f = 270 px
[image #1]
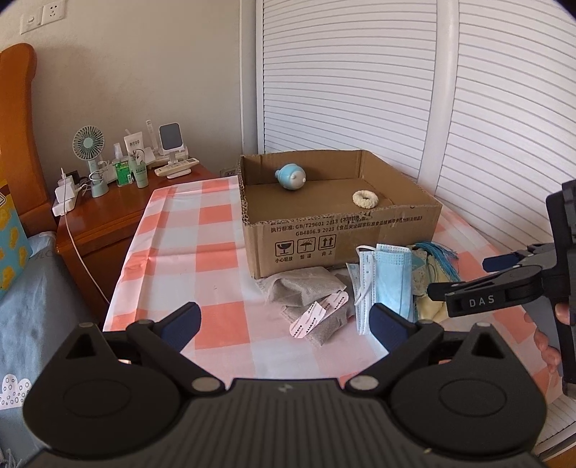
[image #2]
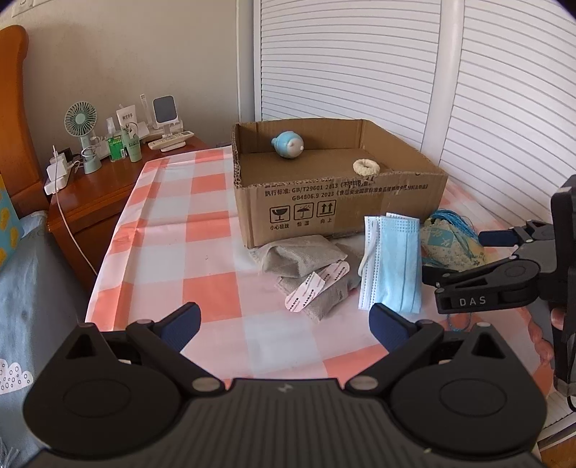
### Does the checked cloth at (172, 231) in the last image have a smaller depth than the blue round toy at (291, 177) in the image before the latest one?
yes

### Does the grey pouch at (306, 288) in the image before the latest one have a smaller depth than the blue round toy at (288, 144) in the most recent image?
yes

